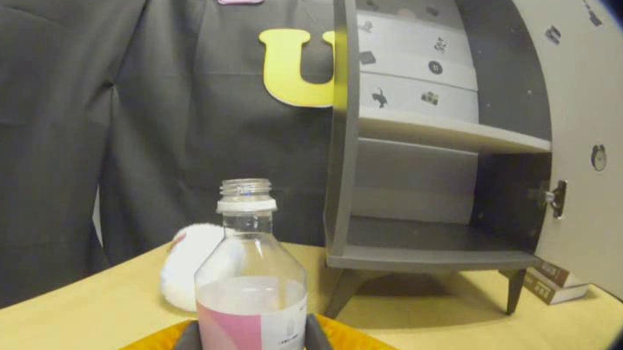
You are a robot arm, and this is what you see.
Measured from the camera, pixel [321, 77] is 0.822 m away.
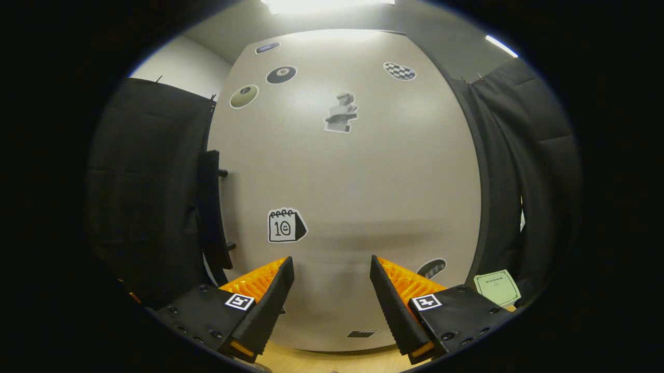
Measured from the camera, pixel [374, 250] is 0.147 m away.
